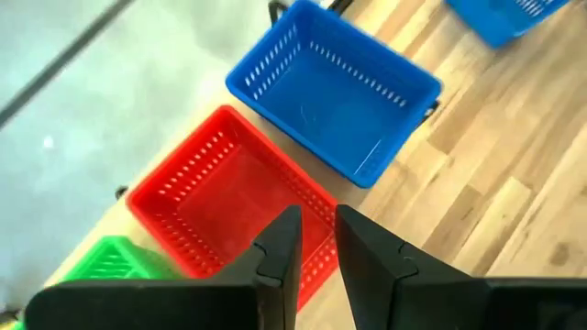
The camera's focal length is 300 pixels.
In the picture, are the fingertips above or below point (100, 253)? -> Above.
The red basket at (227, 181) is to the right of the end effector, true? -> Nope.
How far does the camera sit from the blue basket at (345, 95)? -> 0.306m.
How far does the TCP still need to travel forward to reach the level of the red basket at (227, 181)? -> 0.178m.
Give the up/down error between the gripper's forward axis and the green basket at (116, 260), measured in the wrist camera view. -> Down 0.104m.
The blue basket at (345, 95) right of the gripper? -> Yep.
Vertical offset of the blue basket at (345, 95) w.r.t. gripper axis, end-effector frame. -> Up 0.020m.
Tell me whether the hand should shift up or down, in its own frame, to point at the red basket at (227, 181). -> Down.
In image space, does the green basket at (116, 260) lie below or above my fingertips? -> Below.
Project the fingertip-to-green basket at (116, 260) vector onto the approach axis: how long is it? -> 0.110m.
